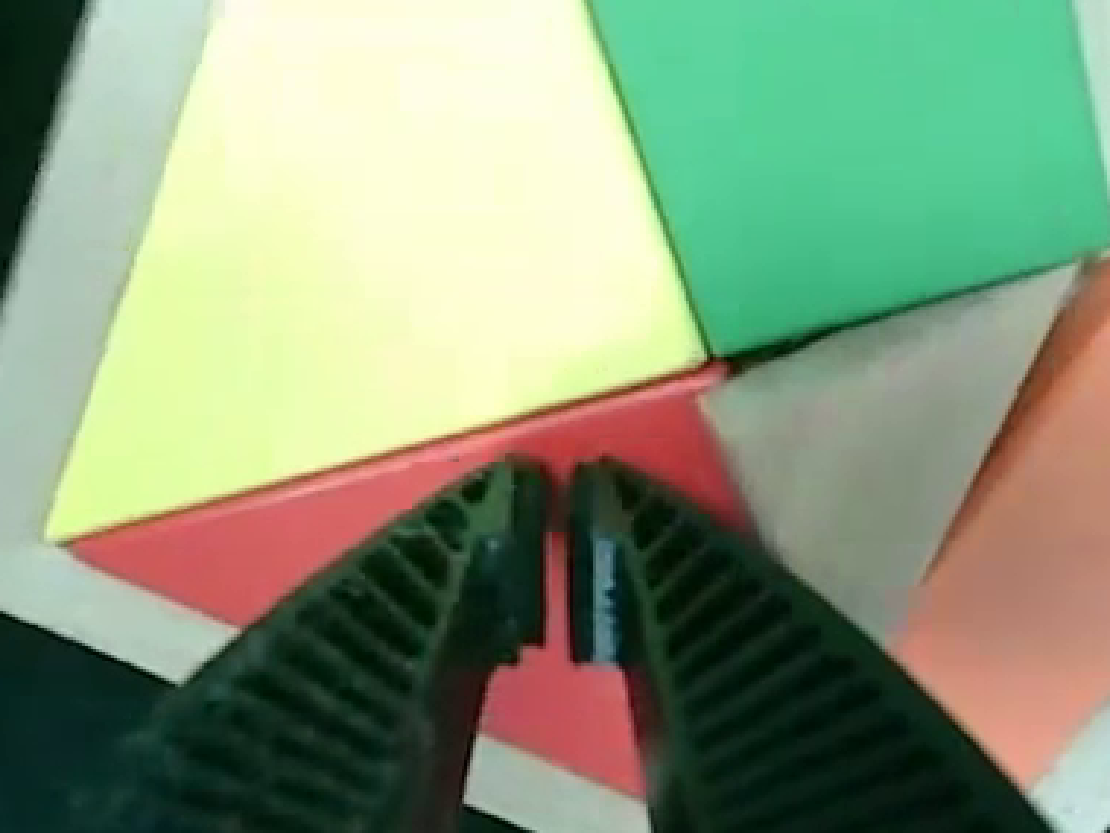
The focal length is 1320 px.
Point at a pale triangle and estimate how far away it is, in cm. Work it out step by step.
Position in the image: (857, 439)
Edges: (786, 356), (983, 457)
Size in the image = √((983 - 786)² + (457 - 356)²) = 221 px
Physical size ≈ 2.0 cm
Depth = focal length × physical size / size in the image = 1320 × 2.0 / 221 = 11.9 cm
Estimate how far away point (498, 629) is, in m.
0.118
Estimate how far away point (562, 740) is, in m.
0.144
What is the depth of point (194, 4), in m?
0.111
